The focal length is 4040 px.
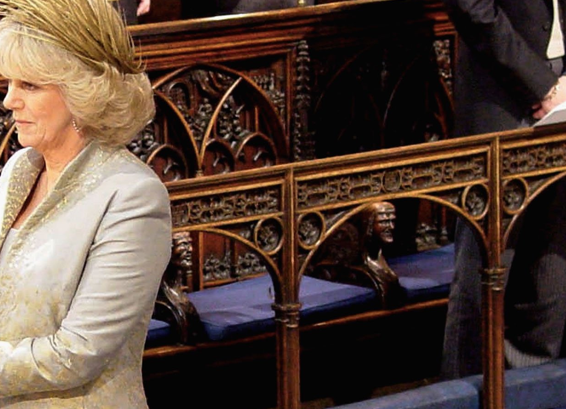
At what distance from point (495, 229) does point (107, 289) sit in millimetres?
5374

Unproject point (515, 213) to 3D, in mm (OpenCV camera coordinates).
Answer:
(642, 25, 11173)

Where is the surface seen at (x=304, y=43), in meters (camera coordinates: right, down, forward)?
(0.07, -0.50, 12.49)

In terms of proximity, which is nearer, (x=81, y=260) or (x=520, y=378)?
(x=81, y=260)

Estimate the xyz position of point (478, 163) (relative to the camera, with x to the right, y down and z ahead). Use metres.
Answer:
(0.53, -0.11, 11.05)

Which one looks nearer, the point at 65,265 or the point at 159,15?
the point at 65,265

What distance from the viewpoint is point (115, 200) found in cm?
586

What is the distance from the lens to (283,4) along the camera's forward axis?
1366 centimetres

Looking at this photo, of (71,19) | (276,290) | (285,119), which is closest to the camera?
(71,19)

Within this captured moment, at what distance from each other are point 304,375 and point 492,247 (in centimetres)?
150

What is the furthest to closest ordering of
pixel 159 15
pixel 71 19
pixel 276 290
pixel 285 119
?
pixel 159 15
pixel 285 119
pixel 276 290
pixel 71 19

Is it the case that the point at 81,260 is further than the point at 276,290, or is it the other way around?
the point at 276,290

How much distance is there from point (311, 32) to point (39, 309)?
6.73 meters

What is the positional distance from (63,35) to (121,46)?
0.13 metres

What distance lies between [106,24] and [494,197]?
17.3 ft

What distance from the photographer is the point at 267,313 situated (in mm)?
11311

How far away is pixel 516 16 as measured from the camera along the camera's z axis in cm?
1163

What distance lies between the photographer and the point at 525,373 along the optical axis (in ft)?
37.9

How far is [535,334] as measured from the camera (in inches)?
467

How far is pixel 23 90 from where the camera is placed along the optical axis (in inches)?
233

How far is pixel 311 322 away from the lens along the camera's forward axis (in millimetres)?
11706

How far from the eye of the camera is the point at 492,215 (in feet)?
36.4

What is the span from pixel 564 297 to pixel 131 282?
616 centimetres
